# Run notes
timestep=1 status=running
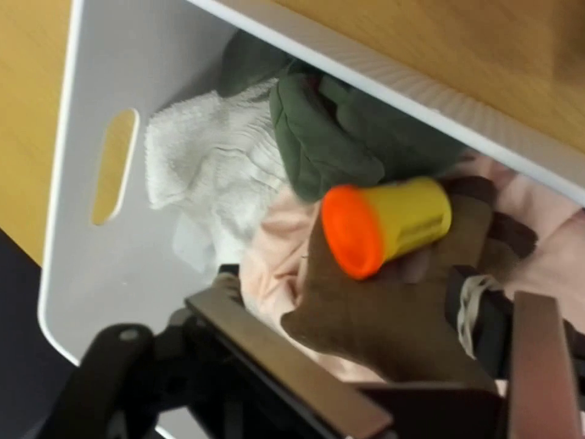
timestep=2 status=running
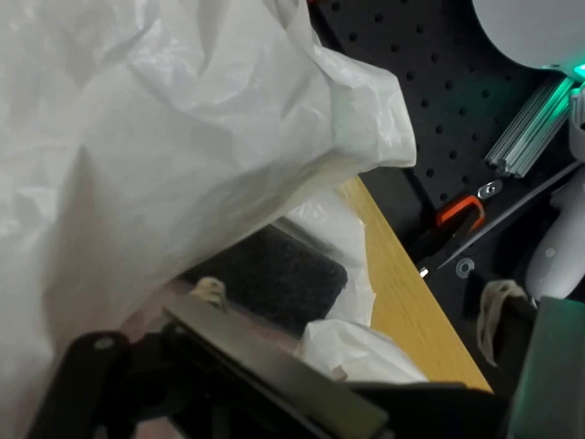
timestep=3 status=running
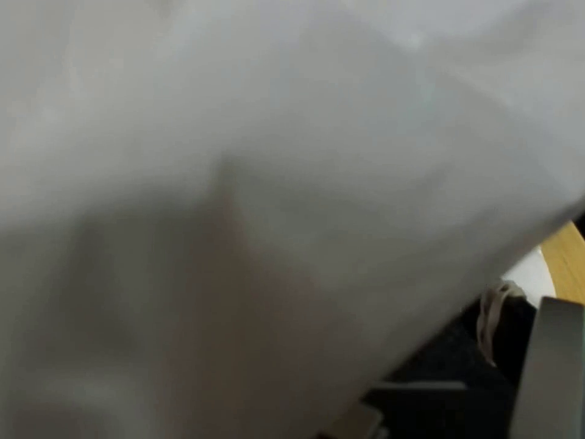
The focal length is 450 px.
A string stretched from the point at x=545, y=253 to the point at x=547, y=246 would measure 3 mm.
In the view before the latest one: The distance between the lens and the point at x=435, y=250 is 363 mm.
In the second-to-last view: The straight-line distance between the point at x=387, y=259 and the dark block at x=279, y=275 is 89 mm.
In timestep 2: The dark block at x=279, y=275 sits 255 mm from the camera.
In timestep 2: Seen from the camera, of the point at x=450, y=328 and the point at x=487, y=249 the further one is the point at x=487, y=249.
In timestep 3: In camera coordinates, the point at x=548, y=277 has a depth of 213 mm.
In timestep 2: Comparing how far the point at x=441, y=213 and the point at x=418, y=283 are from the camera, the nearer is the point at x=418, y=283.
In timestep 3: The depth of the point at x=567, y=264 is 216 mm.
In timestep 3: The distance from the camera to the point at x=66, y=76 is 152 mm.
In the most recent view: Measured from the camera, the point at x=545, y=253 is 212 mm away.
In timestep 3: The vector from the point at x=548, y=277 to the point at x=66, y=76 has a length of 218 mm.
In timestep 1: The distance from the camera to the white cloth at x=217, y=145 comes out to 349 mm.
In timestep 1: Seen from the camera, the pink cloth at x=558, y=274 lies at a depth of 271 mm.
